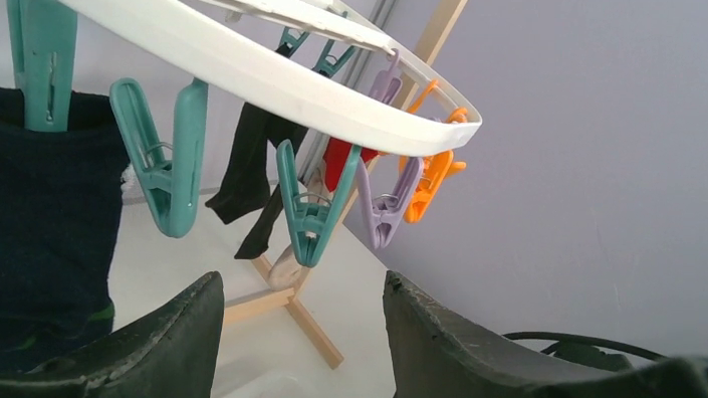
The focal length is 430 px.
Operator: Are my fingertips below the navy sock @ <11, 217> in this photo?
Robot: yes
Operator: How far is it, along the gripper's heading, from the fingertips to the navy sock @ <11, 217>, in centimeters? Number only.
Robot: 4.9
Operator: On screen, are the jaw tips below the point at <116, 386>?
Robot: no
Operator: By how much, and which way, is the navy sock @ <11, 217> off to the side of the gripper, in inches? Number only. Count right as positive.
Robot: -5.3
